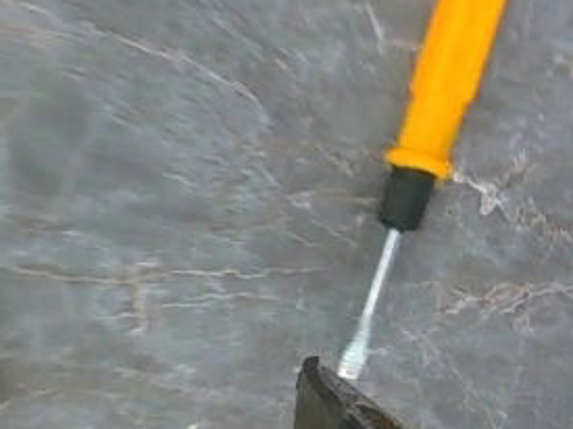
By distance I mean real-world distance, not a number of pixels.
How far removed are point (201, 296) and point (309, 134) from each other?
0.058m

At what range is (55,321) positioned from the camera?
259 mm

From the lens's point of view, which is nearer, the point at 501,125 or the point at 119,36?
the point at 119,36

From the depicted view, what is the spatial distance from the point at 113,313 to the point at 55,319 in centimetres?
1.7

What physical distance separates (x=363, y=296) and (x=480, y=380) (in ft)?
0.155

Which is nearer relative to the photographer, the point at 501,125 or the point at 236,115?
the point at 236,115

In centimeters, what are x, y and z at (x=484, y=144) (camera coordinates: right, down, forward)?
(5.8, -2.0, 28.8)

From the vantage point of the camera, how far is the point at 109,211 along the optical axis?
261 millimetres

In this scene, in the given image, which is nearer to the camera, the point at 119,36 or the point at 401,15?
the point at 119,36

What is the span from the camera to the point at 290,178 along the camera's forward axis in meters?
0.273

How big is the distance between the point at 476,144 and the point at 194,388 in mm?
113

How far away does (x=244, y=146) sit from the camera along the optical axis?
0.884 ft

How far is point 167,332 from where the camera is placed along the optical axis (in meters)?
0.267

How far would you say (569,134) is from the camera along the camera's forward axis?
0.295 meters

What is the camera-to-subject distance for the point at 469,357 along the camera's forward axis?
291 mm

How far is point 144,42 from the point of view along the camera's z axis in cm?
26.1

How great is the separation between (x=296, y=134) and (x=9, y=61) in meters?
0.086

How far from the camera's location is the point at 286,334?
0.907 ft

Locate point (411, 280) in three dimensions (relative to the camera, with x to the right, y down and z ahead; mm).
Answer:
(37, 21, 285)

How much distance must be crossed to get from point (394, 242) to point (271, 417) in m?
0.065

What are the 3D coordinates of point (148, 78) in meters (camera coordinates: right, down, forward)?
(-0.040, -0.039, 0.262)
